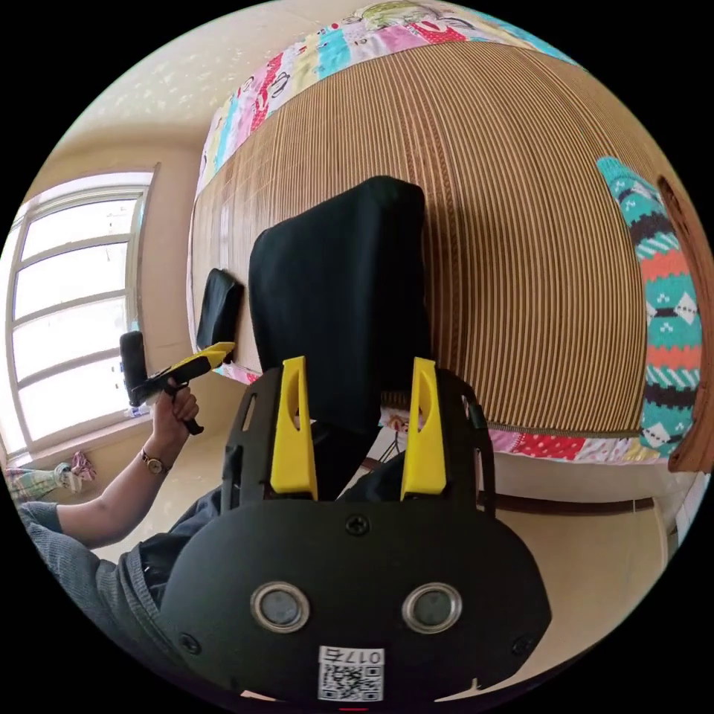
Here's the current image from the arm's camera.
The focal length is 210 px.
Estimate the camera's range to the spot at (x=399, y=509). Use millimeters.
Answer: 47 mm
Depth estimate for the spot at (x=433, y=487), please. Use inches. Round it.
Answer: 2 in
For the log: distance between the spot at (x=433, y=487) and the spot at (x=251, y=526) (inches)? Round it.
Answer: 2 in
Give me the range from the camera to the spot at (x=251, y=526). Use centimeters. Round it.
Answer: 4 cm
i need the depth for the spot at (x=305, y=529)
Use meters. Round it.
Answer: 0.04 m
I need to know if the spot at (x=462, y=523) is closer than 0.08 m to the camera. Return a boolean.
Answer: True
